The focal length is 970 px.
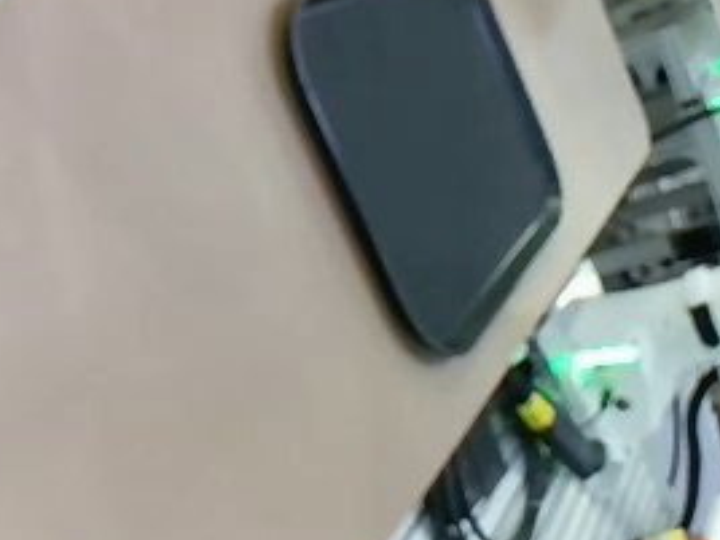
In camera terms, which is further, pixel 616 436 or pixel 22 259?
pixel 616 436

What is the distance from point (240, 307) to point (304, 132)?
138 millimetres

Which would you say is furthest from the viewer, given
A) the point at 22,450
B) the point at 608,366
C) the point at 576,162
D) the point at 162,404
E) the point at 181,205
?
the point at 608,366

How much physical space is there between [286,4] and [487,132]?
0.256 meters

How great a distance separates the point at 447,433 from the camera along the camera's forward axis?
0.637 m

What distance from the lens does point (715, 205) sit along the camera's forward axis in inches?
105.03

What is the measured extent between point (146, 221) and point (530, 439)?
0.675 meters

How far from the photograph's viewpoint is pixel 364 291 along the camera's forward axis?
1.980 feet

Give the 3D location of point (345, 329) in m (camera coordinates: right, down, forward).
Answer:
(-0.009, 0.035, 0.577)

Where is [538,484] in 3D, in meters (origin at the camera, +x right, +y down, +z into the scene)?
(0.188, 0.233, 1.029)

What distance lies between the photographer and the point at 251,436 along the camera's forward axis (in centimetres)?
48.7

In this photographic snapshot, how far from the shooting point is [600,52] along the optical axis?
113.8cm

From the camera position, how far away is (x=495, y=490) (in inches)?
37.86

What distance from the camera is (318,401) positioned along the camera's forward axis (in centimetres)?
53.9

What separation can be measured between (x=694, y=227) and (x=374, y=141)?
2418mm

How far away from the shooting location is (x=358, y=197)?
1.957 ft

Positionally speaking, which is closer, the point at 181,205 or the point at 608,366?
the point at 181,205

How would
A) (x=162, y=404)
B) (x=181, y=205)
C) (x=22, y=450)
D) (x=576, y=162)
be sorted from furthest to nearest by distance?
1. (x=576, y=162)
2. (x=181, y=205)
3. (x=162, y=404)
4. (x=22, y=450)

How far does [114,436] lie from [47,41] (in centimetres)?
18.0

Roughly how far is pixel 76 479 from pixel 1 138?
14.5 cm

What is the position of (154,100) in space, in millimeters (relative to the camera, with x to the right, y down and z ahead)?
(-106, -84, 487)

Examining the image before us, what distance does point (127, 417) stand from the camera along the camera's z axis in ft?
1.393

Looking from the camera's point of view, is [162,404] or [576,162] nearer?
[162,404]
